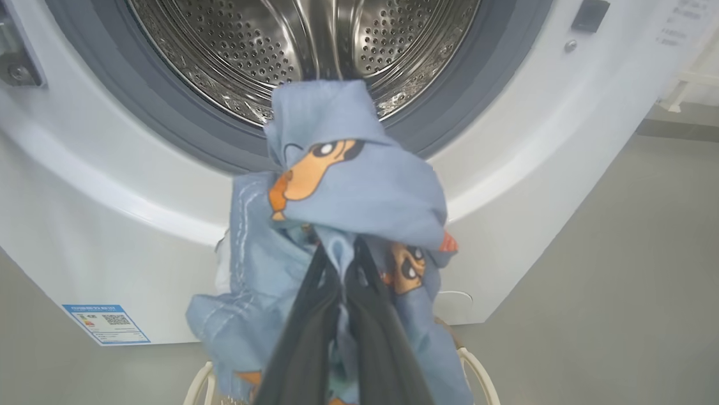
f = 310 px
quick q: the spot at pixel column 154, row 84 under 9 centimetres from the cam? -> no
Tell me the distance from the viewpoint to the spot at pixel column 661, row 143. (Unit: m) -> 1.139 metres
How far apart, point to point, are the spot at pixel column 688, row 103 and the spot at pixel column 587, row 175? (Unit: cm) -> 137.9 centimetres
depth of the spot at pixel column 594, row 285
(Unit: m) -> 0.622 metres
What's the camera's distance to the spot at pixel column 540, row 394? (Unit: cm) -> 46.0 centimetres
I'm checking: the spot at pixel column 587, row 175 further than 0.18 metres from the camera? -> yes
